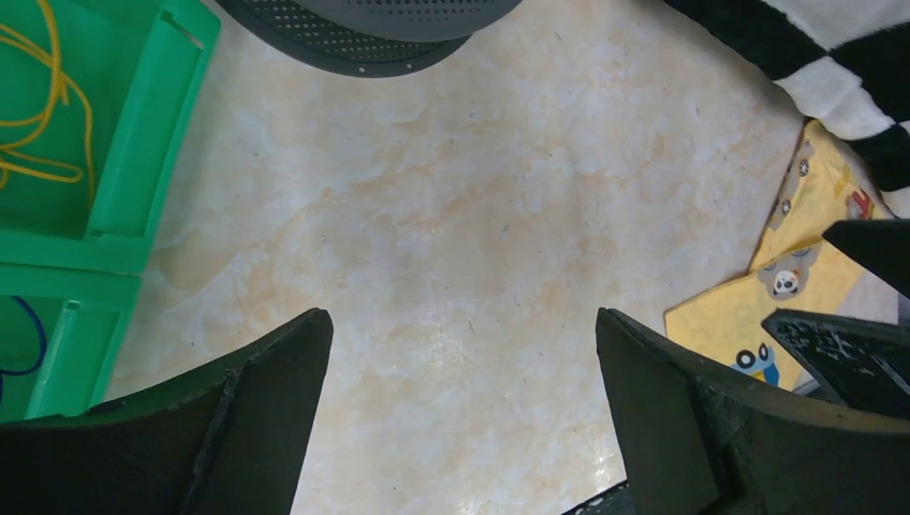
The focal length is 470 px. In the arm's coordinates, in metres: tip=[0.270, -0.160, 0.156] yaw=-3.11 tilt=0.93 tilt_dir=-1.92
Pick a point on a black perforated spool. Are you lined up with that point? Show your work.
Black perforated spool: at (355, 54)
Spot straight below the gripper: (353, 283)
Error right in the picture ≈ -0.001 m
Error up in the picture ≈ 0.131 m
Picture right, in the arm's axes = (cos(yaw), sin(yaw)) = (cos(-3.11), sin(-3.11)) = (-1.000, -0.032)
Picture up, in the arm's axes = (-sin(yaw), cos(yaw)) = (0.032, -1.000)
Move = error right × picture right + error up × picture up = -0.001 × (-1.000, -0.032) + 0.131 × (0.032, -1.000) = (0.005, -0.131) m
New position = tip + move = (0.270, -0.160) + (0.005, -0.131) = (0.275, -0.291) m
Length of the move = √(0.005² + (-0.131)²) = 0.131 m
Lined up (within 0.02 m)? 0.131 ≥ 0.02, so no
